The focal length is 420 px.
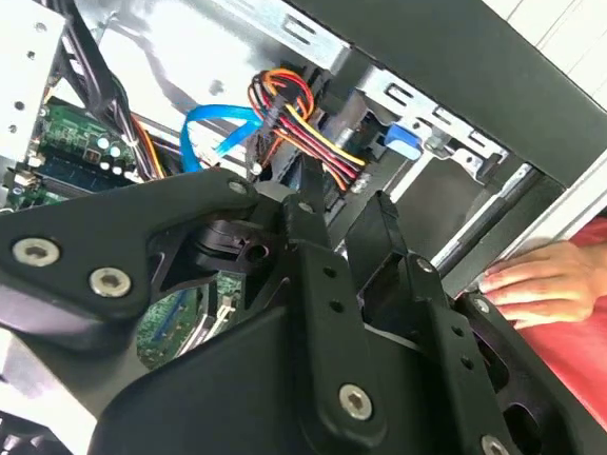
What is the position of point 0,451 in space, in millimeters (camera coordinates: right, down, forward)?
(-231, 171, 323)

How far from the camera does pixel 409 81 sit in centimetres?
15.6

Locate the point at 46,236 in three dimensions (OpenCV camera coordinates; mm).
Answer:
(-42, 1, 68)

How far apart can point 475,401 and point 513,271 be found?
436 mm

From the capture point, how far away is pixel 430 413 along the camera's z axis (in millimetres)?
76

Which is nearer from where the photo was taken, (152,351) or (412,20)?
(412,20)

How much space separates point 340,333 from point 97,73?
0.561 feet

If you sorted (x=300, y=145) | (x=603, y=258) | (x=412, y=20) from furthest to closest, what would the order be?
(x=603, y=258) → (x=300, y=145) → (x=412, y=20)

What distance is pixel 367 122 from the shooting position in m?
0.193

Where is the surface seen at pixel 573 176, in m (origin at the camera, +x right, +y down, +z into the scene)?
(0.129, -0.024, 0.194)

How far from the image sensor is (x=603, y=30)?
33.6 centimetres

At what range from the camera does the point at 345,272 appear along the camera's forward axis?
0.091 m

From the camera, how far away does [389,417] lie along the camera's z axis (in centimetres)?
7.1

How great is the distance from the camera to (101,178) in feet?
1.037

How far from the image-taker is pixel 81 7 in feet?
0.727

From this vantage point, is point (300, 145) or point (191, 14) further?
point (191, 14)

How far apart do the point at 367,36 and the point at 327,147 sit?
0.181 feet

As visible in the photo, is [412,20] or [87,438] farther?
[412,20]

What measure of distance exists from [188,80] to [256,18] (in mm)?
190

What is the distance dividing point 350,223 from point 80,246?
16.1 cm

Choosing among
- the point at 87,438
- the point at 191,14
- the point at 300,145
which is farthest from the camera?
the point at 191,14

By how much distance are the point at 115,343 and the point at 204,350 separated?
0.55 inches

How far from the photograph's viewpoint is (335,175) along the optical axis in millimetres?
194
